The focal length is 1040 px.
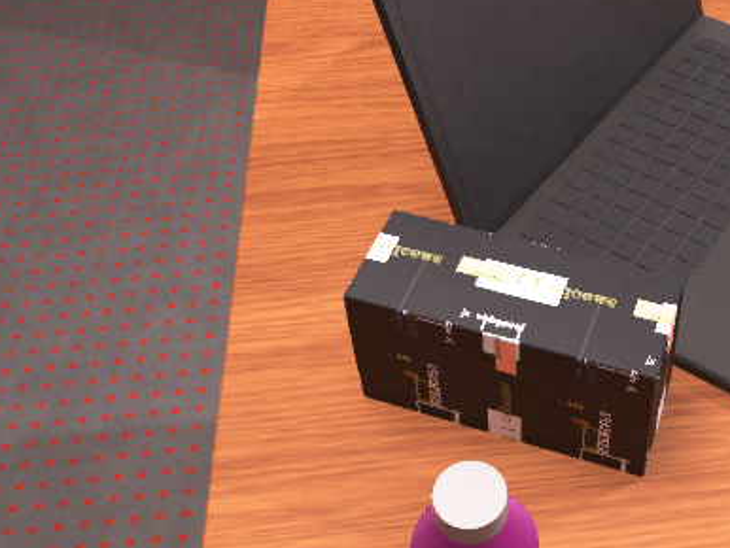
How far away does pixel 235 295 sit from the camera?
0.695 metres

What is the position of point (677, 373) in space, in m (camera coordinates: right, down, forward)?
(0.187, 0.060, 0.610)

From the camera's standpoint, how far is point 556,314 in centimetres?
53.3

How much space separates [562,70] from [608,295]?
0.735 ft

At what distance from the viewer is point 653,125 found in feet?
2.416

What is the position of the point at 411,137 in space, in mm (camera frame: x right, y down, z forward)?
(35, -103, 778)

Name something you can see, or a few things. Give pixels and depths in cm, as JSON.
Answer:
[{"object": "box", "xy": [515, 339], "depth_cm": 52.6}, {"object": "laptop", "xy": [647, 104], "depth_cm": 75.2}]

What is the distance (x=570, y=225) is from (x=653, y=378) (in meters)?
0.200

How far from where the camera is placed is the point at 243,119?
80.41 inches

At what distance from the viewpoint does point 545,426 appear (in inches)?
22.48

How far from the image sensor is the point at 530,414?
0.569m

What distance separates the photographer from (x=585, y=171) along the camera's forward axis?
2.346 feet

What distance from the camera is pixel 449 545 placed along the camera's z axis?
43.0cm
